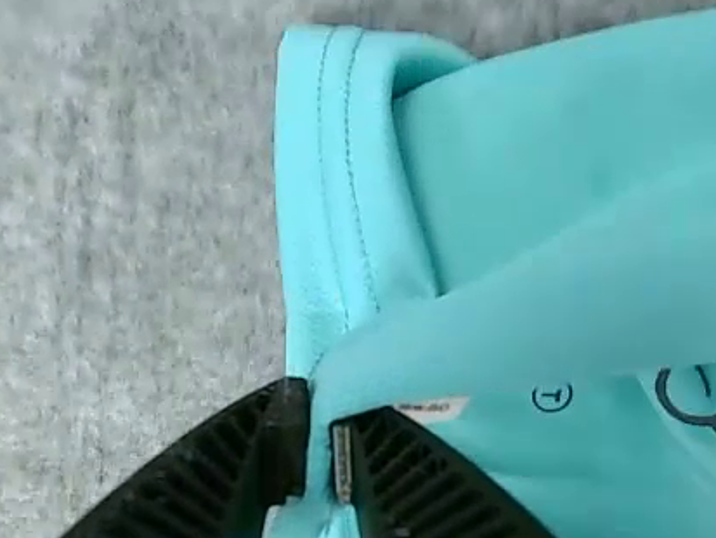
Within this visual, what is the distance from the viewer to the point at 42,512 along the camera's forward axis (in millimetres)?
239

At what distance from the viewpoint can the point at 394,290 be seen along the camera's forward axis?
6.33 inches

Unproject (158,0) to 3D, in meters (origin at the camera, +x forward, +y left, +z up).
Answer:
(0.190, 0.048, 0.065)

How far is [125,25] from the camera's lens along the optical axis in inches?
7.54

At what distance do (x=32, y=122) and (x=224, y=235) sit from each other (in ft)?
0.182

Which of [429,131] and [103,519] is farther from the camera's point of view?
[429,131]

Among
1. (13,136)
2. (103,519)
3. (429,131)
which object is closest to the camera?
(103,519)

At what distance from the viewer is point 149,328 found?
218 millimetres

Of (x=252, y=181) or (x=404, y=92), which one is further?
(x=252, y=181)

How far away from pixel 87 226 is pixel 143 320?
3.0 cm

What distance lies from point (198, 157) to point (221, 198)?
0.012 metres

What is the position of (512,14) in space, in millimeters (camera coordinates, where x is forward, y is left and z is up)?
(196, -38, 63)

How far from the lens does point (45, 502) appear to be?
23.8 cm

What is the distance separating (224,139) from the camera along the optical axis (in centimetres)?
20.1

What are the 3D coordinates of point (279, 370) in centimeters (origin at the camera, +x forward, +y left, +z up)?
(22.3, 2.2, -2.9)

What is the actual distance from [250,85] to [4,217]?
75mm

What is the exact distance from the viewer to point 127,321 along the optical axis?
218 mm

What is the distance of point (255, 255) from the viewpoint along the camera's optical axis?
0.212 meters

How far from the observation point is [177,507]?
0.098 m

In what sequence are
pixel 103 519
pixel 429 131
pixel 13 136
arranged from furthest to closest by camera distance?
1. pixel 13 136
2. pixel 429 131
3. pixel 103 519

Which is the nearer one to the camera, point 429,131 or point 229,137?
point 429,131

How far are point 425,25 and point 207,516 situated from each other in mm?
140

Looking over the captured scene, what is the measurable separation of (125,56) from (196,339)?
77mm
